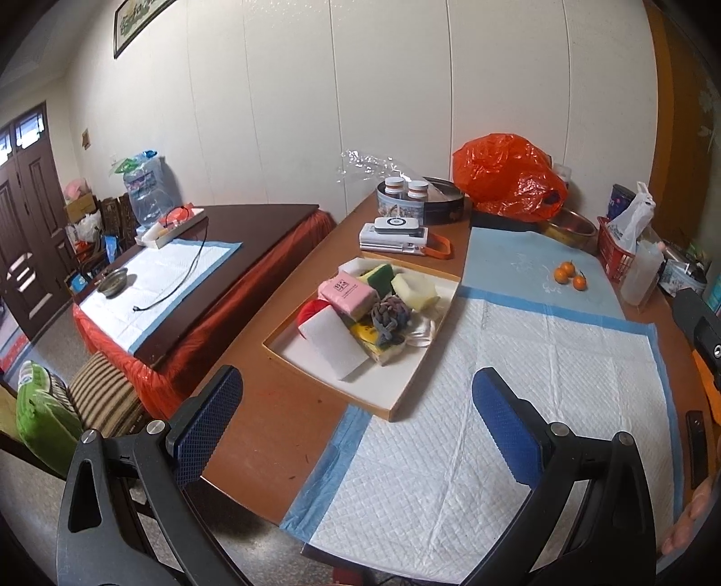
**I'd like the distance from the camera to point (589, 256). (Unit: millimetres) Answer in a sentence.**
From the lens, point (589, 256) is about 543 mm away.

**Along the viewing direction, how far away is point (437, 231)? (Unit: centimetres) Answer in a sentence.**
In camera coordinates, point (437, 231) has a depth of 67.0 cm.

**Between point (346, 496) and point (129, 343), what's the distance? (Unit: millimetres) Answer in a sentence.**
Measured in 3D, the distance from point (346, 496) to point (129, 343) is 629 mm.

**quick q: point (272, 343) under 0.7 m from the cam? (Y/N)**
Y

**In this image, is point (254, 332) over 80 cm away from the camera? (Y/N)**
N

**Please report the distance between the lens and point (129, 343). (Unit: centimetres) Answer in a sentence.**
Relative to the camera, point (129, 343) sits at a depth of 51.2 cm.

